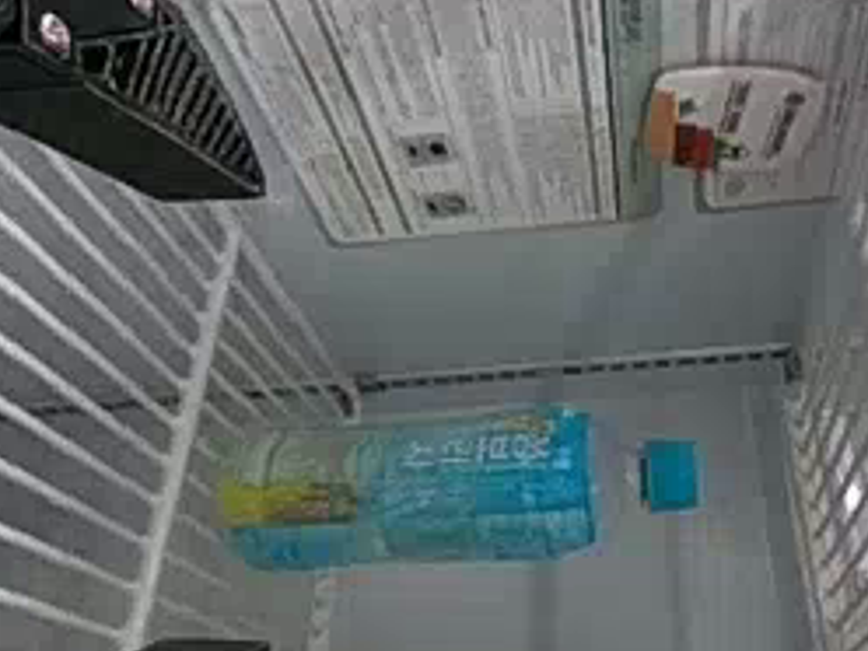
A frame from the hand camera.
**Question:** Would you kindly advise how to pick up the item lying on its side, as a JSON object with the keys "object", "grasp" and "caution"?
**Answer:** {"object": "plastic bottle", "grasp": "close gently around the middle of the body", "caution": "avoid squeezing hard, as the plastic may dent"}

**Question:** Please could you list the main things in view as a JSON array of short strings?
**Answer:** ["bottle with cap", "wire racks", "large printed label", "smaller label with a red and orange mark", "black ridged gripper part"]

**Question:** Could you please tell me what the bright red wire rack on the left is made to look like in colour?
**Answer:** The rack is white, not red.

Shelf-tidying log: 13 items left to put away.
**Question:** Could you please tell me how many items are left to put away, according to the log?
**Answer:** 13 items

**Question:** Estimate the blue bottle at (491, 484)'s real width, not how big it looks in the image. Tell me briefly.
**Answer:** Around 6 centimetres, I'd say.

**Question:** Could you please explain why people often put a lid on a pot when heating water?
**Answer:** A lid keeps heat in, so the water boils sooner.

